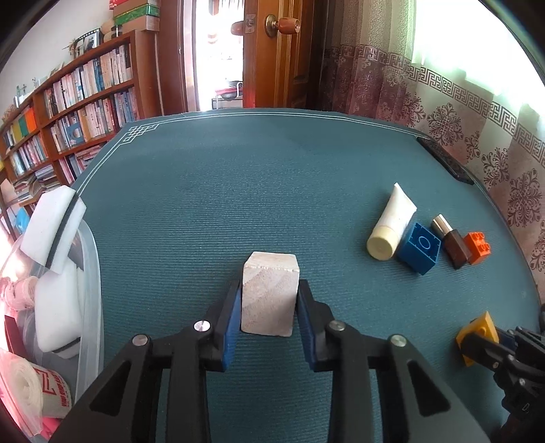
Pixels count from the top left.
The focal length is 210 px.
The extra depth of the spot at (188,223) over the spot at (226,337) is 3.5 inches.
The extra depth of the spot at (195,148) over the spot at (164,217) is 3.3 inches.
The extra depth of the spot at (139,91) over the spot at (168,262) is 19.8 inches.
The spot at (215,82) lies at roughly 90.5 inches from the camera.
The direct distance between the spot at (226,337) and the spot at (164,217) works out to 5.1 inches.
Measured in 3D, the distance from the spot at (168,262) to the spot at (195,148) is 6.9 inches.
